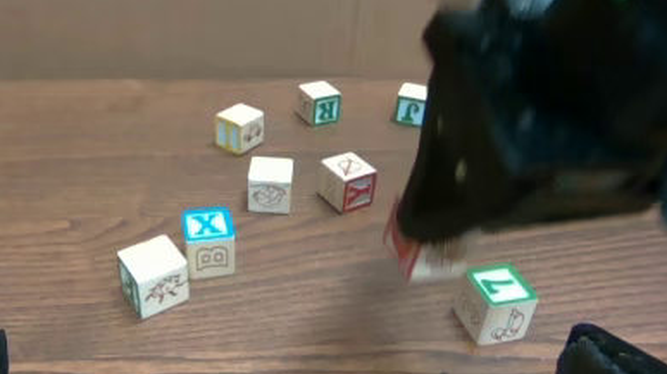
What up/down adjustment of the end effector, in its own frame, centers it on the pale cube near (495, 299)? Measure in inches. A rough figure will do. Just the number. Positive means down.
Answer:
5
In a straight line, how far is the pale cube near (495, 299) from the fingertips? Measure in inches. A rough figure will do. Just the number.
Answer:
9
